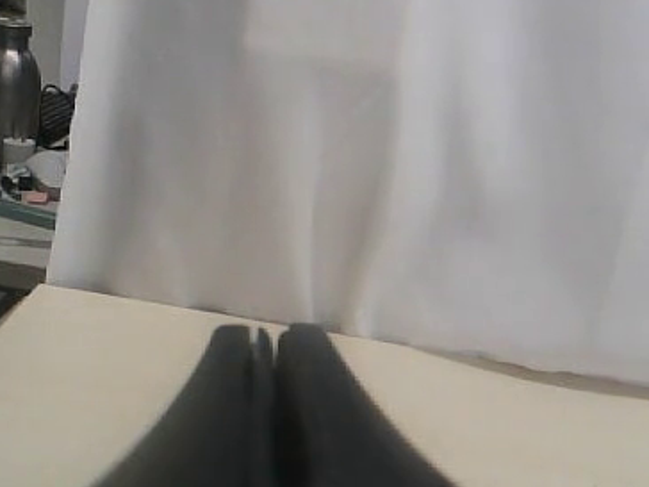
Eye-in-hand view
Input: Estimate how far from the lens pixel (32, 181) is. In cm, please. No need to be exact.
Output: 97 cm
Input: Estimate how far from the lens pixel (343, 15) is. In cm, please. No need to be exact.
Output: 62 cm
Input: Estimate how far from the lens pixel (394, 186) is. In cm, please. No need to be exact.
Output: 65 cm
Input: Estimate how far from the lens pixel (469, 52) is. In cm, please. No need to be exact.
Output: 62 cm
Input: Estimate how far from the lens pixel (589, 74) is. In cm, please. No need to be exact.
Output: 62 cm
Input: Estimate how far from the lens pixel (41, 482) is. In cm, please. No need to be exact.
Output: 49 cm
